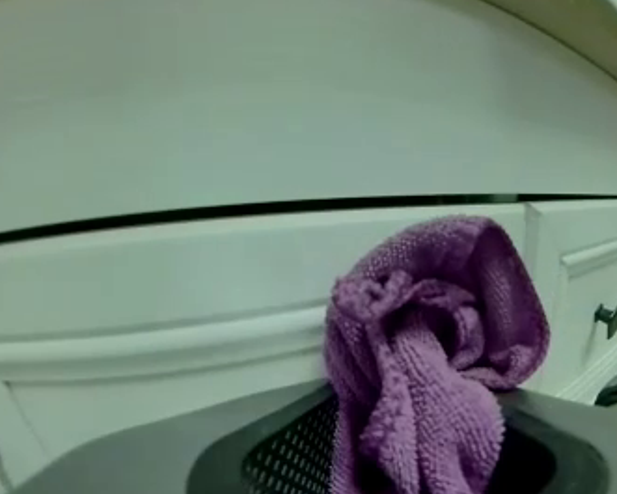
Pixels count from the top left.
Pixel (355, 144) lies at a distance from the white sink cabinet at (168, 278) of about 72 mm.
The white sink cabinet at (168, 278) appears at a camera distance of 88 mm.
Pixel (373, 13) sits 81 mm from the camera.
